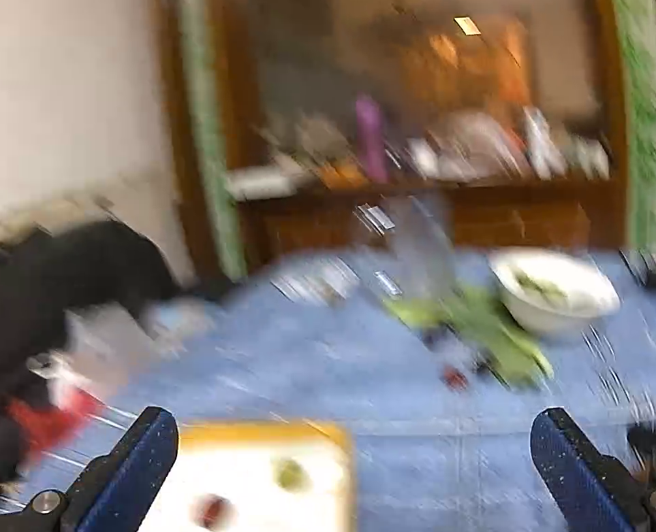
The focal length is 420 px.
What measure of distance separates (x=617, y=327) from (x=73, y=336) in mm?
902

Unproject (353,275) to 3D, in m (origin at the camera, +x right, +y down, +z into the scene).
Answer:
(0.041, 0.015, 0.672)

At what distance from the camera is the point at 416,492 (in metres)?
0.262

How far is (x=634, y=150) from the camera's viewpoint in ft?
3.359

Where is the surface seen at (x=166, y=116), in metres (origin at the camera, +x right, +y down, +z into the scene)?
(-0.599, -0.553, 1.398)

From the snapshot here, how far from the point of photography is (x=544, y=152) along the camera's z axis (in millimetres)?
1023

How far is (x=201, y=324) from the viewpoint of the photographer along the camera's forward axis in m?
1.066

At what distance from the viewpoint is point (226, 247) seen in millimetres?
1663

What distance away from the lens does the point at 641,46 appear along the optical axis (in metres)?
0.892

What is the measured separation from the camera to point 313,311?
0.578 metres

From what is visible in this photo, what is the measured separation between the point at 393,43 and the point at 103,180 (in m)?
1.137

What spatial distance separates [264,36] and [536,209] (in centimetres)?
112.2

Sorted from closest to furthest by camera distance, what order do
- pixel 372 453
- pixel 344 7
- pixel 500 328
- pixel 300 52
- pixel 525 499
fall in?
pixel 525 499 < pixel 372 453 < pixel 500 328 < pixel 344 7 < pixel 300 52

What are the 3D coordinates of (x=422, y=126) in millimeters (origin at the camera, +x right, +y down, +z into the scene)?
(300, -458, 1287)

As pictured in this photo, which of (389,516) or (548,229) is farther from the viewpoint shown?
(548,229)

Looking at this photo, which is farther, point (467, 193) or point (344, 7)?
point (344, 7)

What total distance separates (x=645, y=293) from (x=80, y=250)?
134.6 cm

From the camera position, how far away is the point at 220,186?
62.05 inches

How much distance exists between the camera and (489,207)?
43.25 inches

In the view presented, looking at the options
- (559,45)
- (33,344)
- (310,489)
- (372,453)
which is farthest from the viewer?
(559,45)

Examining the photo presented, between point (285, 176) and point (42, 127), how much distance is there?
0.878 meters

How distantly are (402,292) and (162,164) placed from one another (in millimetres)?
1486

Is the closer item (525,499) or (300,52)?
(525,499)
